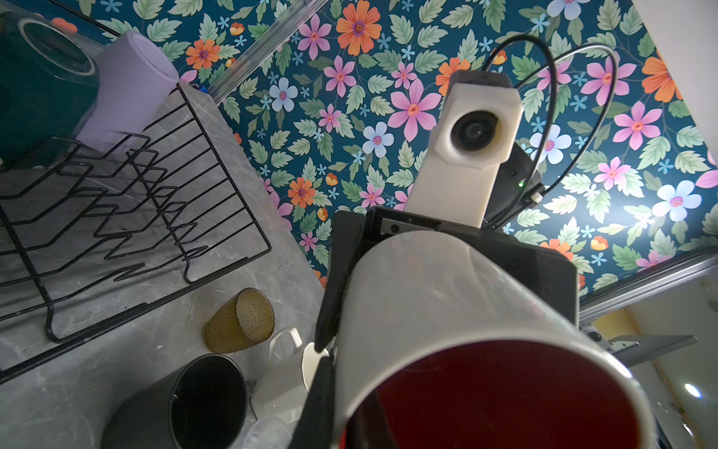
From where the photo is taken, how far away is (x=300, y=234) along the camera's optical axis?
2.640 ft

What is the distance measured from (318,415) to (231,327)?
303 millimetres

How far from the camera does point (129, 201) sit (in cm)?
35.7

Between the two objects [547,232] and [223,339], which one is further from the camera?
[547,232]

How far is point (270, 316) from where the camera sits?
0.377 meters

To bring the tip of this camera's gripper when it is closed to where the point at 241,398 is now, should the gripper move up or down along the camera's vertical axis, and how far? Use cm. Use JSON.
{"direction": "down", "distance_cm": 11.6}

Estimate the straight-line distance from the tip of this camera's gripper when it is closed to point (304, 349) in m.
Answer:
0.287

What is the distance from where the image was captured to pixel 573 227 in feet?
2.096

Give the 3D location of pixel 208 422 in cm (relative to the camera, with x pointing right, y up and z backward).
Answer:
(-14.6, -19.5, -26.7)

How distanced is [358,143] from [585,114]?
550 millimetres

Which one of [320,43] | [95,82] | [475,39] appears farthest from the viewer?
[320,43]

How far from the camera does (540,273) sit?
5.14 inches

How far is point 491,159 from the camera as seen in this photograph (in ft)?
0.425

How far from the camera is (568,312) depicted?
0.378ft

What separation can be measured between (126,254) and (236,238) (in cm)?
20.8

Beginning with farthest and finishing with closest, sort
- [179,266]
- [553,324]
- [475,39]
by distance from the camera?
[475,39], [179,266], [553,324]

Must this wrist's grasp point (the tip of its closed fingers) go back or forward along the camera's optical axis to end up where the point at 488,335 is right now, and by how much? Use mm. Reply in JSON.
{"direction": "back", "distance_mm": 37}

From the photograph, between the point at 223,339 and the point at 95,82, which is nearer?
the point at 95,82

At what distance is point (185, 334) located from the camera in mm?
338

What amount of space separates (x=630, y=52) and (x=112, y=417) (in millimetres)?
1059

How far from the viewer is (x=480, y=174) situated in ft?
0.479

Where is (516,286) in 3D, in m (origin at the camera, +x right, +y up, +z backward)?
(0.053, -0.017, -0.077)

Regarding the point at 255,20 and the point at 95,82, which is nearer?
the point at 95,82

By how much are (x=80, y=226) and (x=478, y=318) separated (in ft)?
1.346

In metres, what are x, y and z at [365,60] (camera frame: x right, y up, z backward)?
(0.058, 0.422, -0.674)

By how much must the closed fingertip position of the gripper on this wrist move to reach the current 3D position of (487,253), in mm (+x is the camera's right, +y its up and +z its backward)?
(88, 36, -57)

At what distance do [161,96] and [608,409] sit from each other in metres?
0.453
